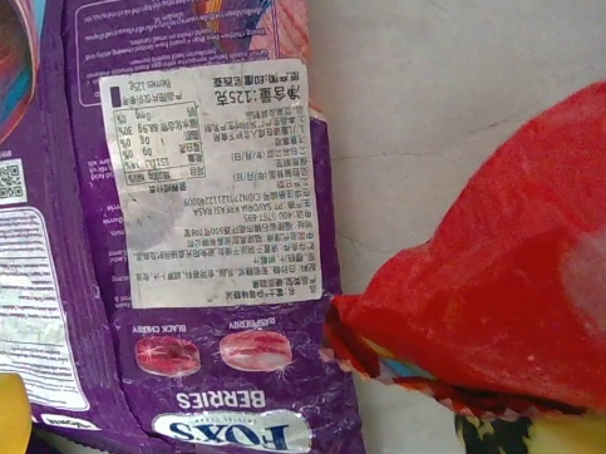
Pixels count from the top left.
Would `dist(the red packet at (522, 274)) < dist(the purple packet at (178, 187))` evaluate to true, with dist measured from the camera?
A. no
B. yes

B. yes

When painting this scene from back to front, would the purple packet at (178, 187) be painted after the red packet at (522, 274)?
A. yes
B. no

B. no

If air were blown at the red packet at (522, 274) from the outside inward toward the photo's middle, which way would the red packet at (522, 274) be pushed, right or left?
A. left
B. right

A. left

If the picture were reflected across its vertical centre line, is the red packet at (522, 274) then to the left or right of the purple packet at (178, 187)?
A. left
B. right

A. left

